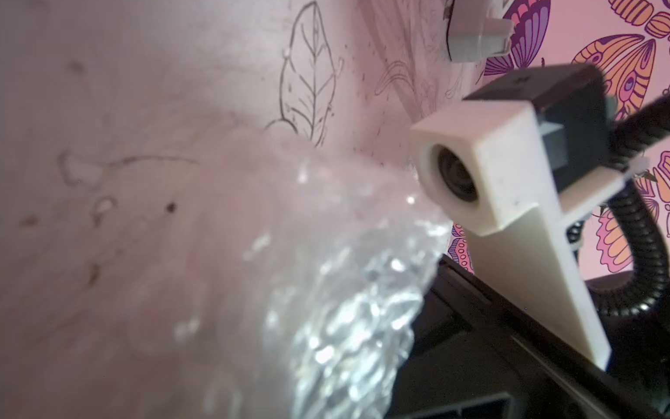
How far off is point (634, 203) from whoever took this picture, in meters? Roughly 0.096 meters.
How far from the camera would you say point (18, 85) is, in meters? Approximately 0.036 meters.
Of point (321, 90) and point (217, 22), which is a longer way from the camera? Point (321, 90).
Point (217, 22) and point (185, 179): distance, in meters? About 0.030 meters apart.
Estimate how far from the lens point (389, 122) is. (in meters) Roughly 0.146 meters from the viewpoint.
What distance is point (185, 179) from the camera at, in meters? Looks like 0.059 meters.
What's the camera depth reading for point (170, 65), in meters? Depth: 0.050 meters.
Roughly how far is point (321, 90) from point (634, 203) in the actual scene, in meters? 0.111 meters or so.
